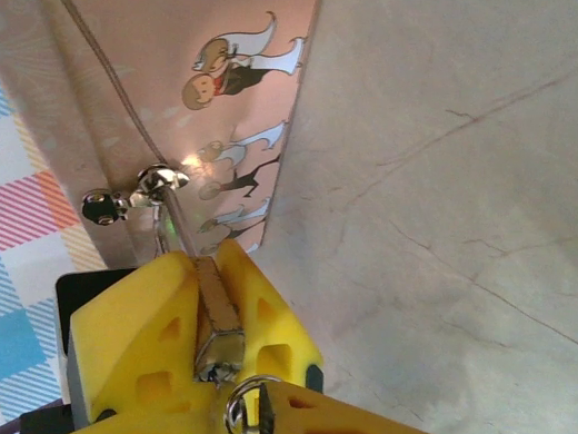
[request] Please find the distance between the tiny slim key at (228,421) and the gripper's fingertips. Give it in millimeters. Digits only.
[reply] 12
